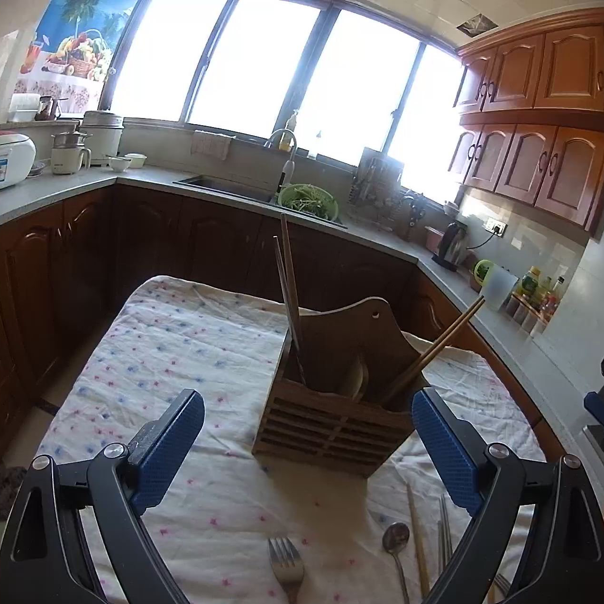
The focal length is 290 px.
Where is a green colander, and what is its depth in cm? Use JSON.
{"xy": [307, 199], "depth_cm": 138.8}
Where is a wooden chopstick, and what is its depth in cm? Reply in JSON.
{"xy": [416, 544], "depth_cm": 22.5}
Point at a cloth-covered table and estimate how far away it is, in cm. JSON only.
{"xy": [177, 342], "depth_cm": 39.5}
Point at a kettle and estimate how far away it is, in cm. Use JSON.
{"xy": [450, 244], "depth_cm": 128.6}
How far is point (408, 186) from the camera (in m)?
1.77
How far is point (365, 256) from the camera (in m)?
1.25
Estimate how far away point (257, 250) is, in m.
1.22
